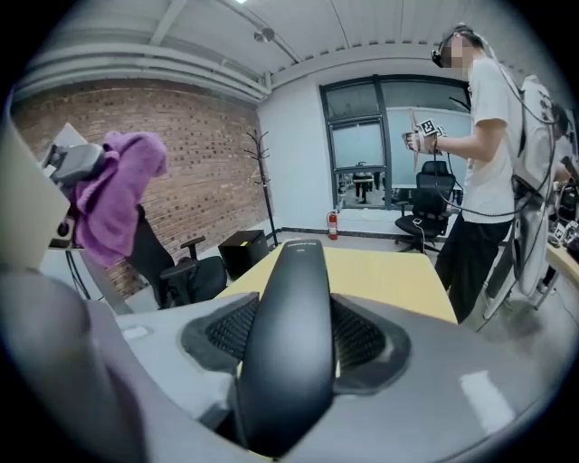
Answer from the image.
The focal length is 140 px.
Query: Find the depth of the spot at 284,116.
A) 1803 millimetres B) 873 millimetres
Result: A) 1803 millimetres
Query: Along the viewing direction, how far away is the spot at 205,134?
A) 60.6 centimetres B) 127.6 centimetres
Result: B) 127.6 centimetres
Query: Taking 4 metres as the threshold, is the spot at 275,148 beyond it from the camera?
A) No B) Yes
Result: A) No
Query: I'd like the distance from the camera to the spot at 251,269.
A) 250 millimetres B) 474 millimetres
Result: B) 474 millimetres
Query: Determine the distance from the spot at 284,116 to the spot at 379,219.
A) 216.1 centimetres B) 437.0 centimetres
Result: A) 216.1 centimetres
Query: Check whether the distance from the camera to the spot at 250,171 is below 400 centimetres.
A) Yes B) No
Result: A) Yes
